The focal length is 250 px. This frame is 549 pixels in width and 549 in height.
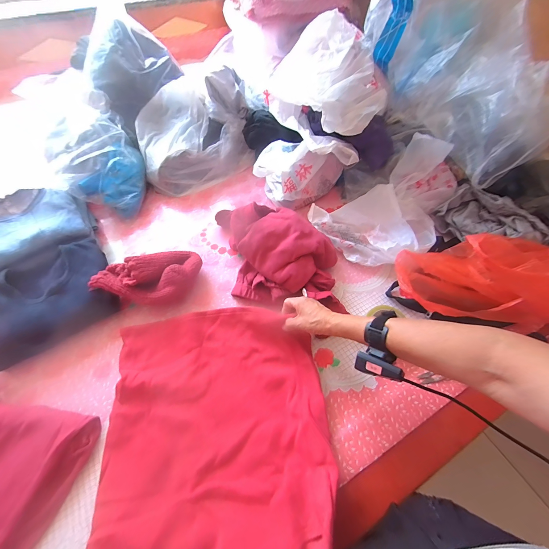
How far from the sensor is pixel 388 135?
2.358ft

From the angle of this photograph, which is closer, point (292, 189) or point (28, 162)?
point (292, 189)

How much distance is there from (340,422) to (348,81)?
77.4cm

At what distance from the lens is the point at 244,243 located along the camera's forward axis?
0.622 meters

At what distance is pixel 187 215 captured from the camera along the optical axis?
31.65 inches

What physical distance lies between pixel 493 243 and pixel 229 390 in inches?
25.04

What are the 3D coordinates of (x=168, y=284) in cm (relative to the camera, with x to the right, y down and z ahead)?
(-24.7, 2.2, 58.5)

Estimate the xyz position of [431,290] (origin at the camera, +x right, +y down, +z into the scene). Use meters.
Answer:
(0.378, 0.039, 0.607)

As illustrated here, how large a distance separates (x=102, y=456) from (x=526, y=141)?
45.36 inches

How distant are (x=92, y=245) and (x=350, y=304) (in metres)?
0.678

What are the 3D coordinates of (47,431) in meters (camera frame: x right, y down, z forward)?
(-0.426, 0.294, 0.472)

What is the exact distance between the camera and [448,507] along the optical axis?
13.81 inches

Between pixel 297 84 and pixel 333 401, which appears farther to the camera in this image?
pixel 297 84

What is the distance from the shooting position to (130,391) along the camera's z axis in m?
0.511

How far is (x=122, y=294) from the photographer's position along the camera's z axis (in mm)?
583

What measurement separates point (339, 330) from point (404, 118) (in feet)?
2.288

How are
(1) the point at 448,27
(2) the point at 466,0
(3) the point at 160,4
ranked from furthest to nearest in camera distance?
1. (3) the point at 160,4
2. (1) the point at 448,27
3. (2) the point at 466,0

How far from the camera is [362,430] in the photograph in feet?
1.592

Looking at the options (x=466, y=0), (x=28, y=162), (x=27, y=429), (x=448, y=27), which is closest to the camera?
(x=27, y=429)

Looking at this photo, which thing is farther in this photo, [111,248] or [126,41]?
[126,41]

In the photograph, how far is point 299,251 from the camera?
0.611m

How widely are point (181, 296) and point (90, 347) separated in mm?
232

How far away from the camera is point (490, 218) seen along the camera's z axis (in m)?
0.705
